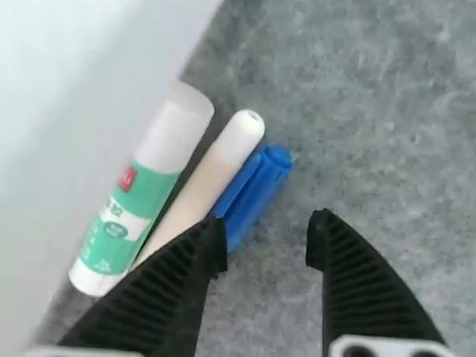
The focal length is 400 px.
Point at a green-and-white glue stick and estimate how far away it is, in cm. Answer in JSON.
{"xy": [138, 205], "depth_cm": 12.6}
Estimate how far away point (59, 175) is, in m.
0.14
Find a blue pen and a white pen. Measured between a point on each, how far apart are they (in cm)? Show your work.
Blue pen: pixel (253, 190), depth ≈ 13.5 cm
White pen: pixel (222, 160), depth ≈ 12.8 cm
Difference across the image ≈ 1.4 cm
Depth difference = 13.5 - 12.8 = 0.7 cm
Total distance = sqrt(difference across the image^2 + depth difference^2) = sqrt(1.4^2 + 0.7^2) = 1.6 cm
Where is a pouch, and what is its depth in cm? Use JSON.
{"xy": [76, 63], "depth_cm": 11.7}
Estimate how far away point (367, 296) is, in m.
0.09
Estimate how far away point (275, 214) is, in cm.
14.0
